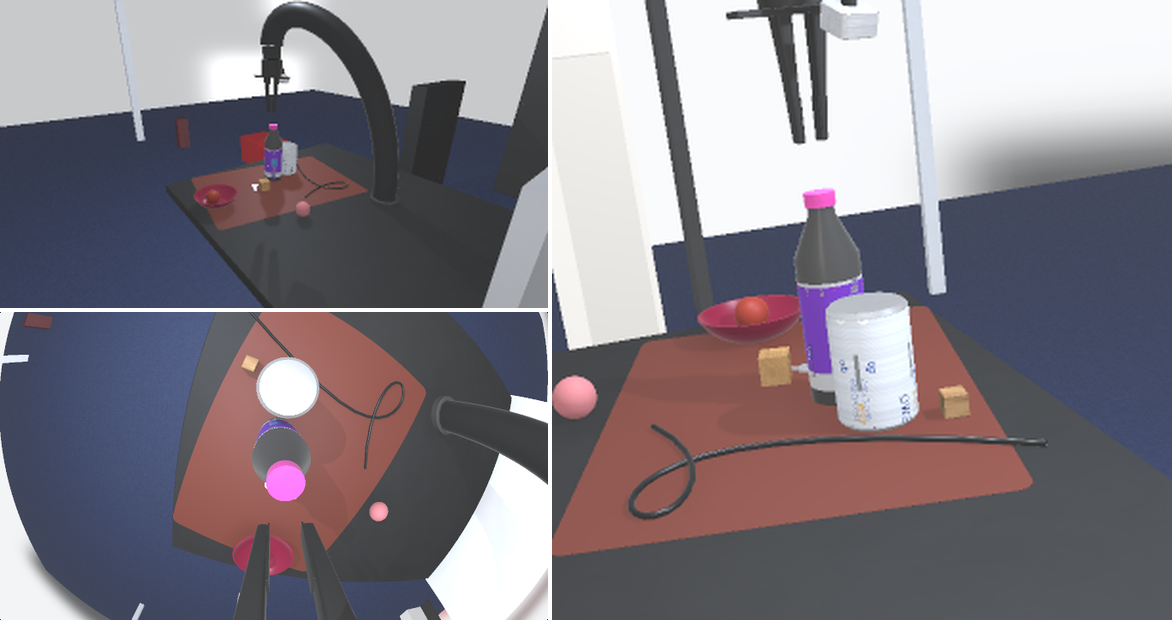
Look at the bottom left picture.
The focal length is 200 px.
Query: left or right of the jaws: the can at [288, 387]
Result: Right
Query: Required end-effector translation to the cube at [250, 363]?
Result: Left 42 millimetres, up 136 millimetres, forward 222 millimetres
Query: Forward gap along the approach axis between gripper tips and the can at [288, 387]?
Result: ~136 millimetres
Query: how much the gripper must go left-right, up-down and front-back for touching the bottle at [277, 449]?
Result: Left 3 millimetres, up 29 millimetres, forward 79 millimetres
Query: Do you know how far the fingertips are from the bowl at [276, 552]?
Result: ~358 millimetres
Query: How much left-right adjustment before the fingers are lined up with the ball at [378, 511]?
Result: Right 211 millimetres
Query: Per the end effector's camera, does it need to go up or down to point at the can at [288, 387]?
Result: Up
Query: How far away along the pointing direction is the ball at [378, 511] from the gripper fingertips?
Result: ~216 millimetres
